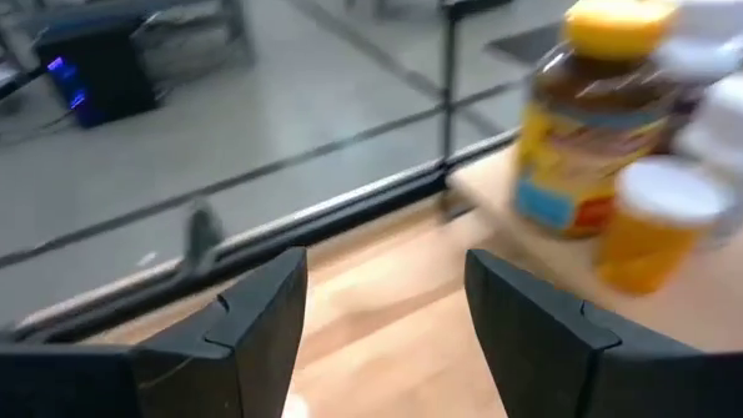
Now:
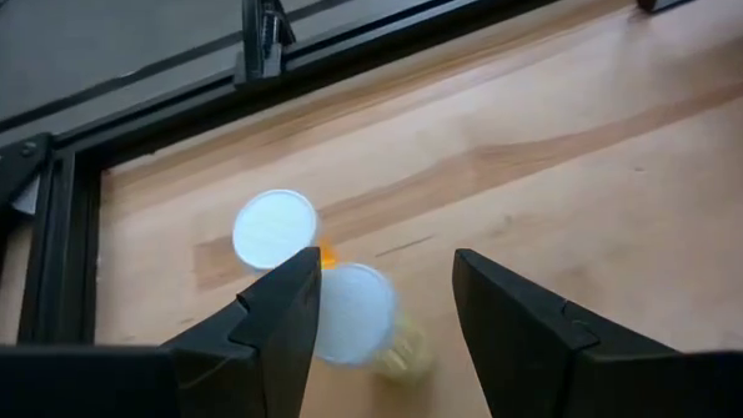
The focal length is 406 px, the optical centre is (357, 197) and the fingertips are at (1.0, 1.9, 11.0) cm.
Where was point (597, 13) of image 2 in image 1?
[416, 220]
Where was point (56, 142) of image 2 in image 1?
[21, 334]
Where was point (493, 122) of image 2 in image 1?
[358, 295]
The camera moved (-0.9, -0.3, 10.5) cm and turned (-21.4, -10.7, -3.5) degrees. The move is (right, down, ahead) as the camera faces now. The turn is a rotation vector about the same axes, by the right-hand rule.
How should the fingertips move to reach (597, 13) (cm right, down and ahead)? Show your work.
Same point in image 1: (416, 220)
Lens distortion: small
Corrected for the turn = (416, 220) rotated by (21.4, 10.7, 3.5) degrees = (506, 67)
Shift in x = 506 - 597 = -91 px
Pixels from centre = 506 - 357 = 149 px
Depth = (focal length * move right - pixels from centre * move ahead) / shift = (406 * (-0.9) - 149 * 10.5) / (-91) = (-365.4 - 1564.5) / (-91) = -1929.9 / (-91) = 21.2 cm
Right of the camera ~ 12.8 cm
Down from the camera ~ -9.8 cm
From the fingertips = (right, down, depth) - fingertips = (12.8, -9.8, 21.2) - (1.0, 1.9, 11.0) = (11.8, -11.7, 10.2) cm
Would the fingertips close on that exact spot? no
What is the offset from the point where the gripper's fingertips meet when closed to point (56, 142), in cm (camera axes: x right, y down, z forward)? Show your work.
Same point in image 1: (21, 334)
Lens distortion: small
Corrected for the turn = (21, 334) rotated by (21.4, 10.7, 3.5) degrees = (141, 155)
Shift in x = 141 - 56 = 85 px
Pixels from centre = 141 - 357 = -216 px
Depth = (focal length * move right - pixels from centre * move ahead) / shift = (406 * (-0.9) - (-216) * 10.5) / 85 = (-365.4 - (-2268)) / 85 = 1902.6 / 85 = 22.4 cm
Right of the camera ~ -16.8 cm
Down from the camera ~ -3.1 cm
From the fingertips = (right, down, depth) - fingertips = (-16.8, -3.1, 22.4) - (1.0, 1.9, 11.0) = (-17.8, -5.0, 11.4) cm
Would the fingertips close on that exact spot? no
